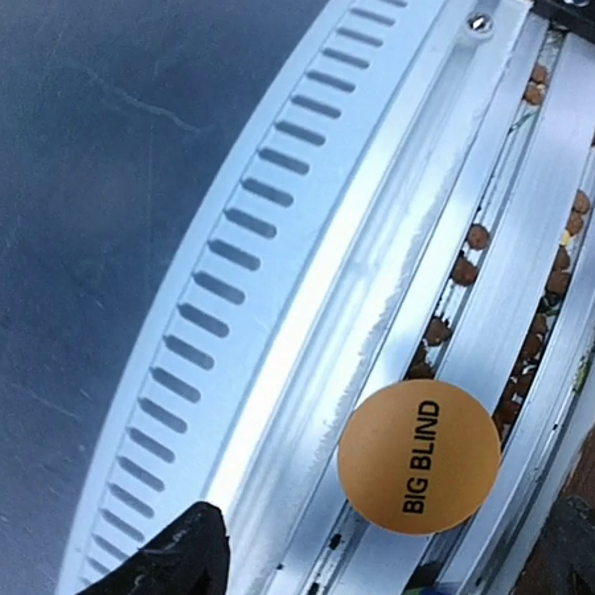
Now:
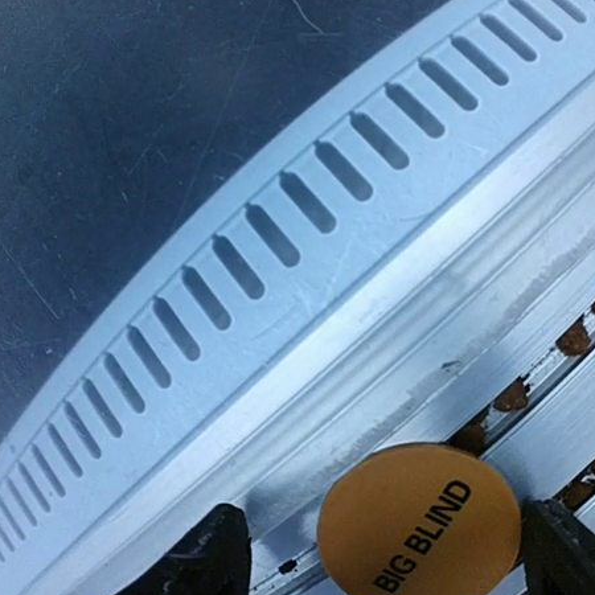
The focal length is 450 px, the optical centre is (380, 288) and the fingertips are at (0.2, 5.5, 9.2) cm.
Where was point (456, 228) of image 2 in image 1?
[344, 227]
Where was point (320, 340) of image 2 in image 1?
[282, 344]
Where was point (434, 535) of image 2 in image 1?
[429, 450]
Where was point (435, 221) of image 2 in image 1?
[328, 229]
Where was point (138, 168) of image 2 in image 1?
[102, 279]
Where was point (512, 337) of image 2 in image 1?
[415, 287]
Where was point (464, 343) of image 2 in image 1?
[382, 304]
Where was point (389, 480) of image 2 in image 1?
[375, 423]
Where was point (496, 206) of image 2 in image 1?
[366, 202]
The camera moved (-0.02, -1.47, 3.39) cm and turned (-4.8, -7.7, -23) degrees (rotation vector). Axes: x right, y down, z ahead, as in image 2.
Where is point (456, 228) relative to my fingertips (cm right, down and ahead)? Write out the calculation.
In image 1: (344, 227)
Lens distortion: small
Without the rotation = (344, 227) rotated by (4.8, 7.7, 23) degrees = (438, 192)
Shift in y = 192 − 228 = -36 px
Pixels from centre = 192 − 288 = -96 px
Depth = (focal length × move down − pixels from centre × move ahead) / shift = (450 × (-1.47) − (-96) × 3.39) / (-36) = (-661.5 − (-325.44)) / (-36) = -336.06 / (-36) = 9.3 cm
Right of the camera = (x − centre x) × depth / focal length = (456 − 380) × 9.3 / 450 = 1.6 cm
Down from the camera = (y − centre y) × depth / focal length = (228 − 288) × 9.3 / 450 = -1.2 cm
From the fingertips = (right, down, depth) − fingertips = (1.6, -1.2, 9.3) − (0.2, 5.5, 9.2) = (1.4, -6.7, 0.1) cm
Would the fingertips close on that exact spot? no
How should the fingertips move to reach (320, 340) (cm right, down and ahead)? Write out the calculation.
In image 1: (282, 344)
Lens distortion: small
Without the rotation = (282, 344) rotated by (4.8, 7.7, 23) degrees = (336, 276)
Shift in y = 276 − 340 = -64 px
Pixels from centre = 276 − 288 = -12 px
Depth = (focal length × move down − pixels from centre × move ahead) / shift = (450 × (-1.47) − (-12) × 3.39) / (-64) = (-661.5 − (-40.68)) / (-64) = -620.82 / (-64) = 9.7 cm
Right of the camera = (x − centre x) × depth / focal length = (320 − 380) × 9.7 / 450 = -1.3 cm
Down from the camera = (y − centre y) × depth / focal length = (340 − 288) × 9.7 / 450 = 1.1 cm
From the fingertips = (right, down, depth) − fingertips = (-1.3, 1.1, 9.7) − (0.2, 5.5, 9.2) = (-1.5, -4.4, 0.5) cm
Would the fingertips close on that exact spot? no
